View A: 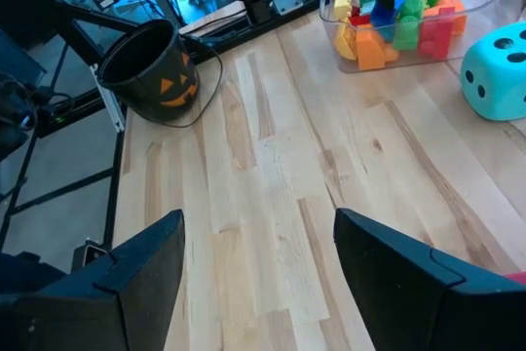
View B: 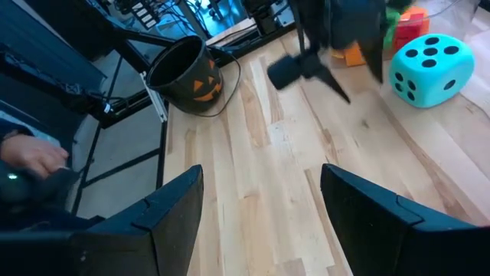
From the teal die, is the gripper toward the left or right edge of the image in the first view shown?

Left.

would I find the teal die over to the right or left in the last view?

Right.

